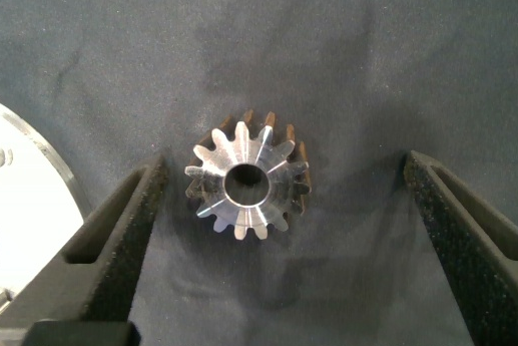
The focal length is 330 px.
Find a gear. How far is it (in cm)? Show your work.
Position in the image: (251, 184)
Endpoints: (201, 204), (304, 152)
Span in pixels = sqrt((304 - 201)^2 + (204 - 152)^2) = 115 px
True span: about 4.1 cm
Distance = focal length * true span / span in pixels = 330 * 4.1 / 115 = 11.8 cm
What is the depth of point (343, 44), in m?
0.112
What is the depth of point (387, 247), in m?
0.139
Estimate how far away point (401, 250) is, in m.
0.139
